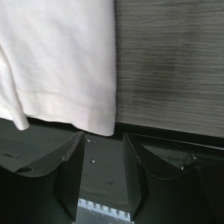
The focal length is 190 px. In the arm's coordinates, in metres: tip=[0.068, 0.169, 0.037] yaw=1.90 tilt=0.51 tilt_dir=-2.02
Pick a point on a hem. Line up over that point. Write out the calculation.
Hem: at (72, 104)
Going straight down, the gripper lands at: (113, 123)
Error right in the image ~ -0.041 m
Error up in the image ~ 0.012 m
Image right, in the arm's axes = (cos(yaw), sin(yaw)) = (cos(1.90), sin(1.90)) = (-0.323, 0.946)
Image up, in the arm's axes = (-sin(yaw), cos(yaw)) = (-0.946, -0.323)
Move = error right * image right + error up * image up = -0.041 * (-0.323, 0.946) + 0.012 * (-0.946, -0.323) = (0.002, -0.043) m
New position = tip + move = (0.068, 0.169) + (0.002, -0.043) = (0.070, 0.126) m
Distance to move = sqrt(0.002**2 + (-0.043)**2) = 0.043 m
Lined up already (within 0.02 m)? 0.043 >= 0.02, so no
